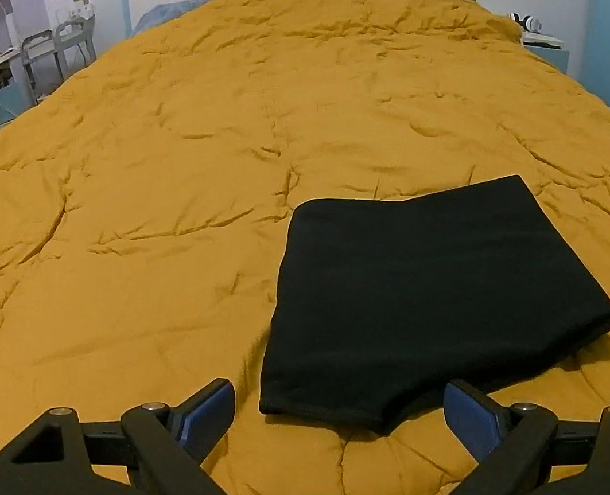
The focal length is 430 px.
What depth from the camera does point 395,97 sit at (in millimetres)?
733

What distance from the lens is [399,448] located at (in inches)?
7.96

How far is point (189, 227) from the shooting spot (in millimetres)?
467

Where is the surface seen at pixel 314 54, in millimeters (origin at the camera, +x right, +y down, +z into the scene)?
(18, -514, 1057)

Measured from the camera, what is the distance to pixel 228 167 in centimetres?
56.8

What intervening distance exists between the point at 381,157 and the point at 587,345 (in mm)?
363

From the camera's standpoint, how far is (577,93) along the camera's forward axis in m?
0.756

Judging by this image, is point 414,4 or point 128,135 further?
point 414,4

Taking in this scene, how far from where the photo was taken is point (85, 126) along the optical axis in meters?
0.820

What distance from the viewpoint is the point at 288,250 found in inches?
13.88

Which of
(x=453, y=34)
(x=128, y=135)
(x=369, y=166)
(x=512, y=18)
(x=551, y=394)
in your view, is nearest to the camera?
(x=551, y=394)

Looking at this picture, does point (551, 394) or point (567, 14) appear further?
point (567, 14)

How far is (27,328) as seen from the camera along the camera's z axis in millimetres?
342

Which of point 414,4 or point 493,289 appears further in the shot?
point 414,4

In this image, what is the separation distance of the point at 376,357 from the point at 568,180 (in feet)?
1.329

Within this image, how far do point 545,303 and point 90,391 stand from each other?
321 mm

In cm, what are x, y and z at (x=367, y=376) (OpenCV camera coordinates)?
(3.4, 7.1, 22.5)

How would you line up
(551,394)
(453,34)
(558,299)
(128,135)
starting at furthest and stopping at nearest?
(453,34) → (128,135) → (558,299) → (551,394)

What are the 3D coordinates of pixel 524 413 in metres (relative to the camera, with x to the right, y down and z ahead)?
(0.053, 0.040, 0.088)

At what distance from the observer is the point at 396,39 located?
114.8cm

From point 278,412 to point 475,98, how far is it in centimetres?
68.1

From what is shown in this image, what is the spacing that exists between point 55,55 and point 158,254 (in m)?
1.815

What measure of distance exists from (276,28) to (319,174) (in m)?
1.003
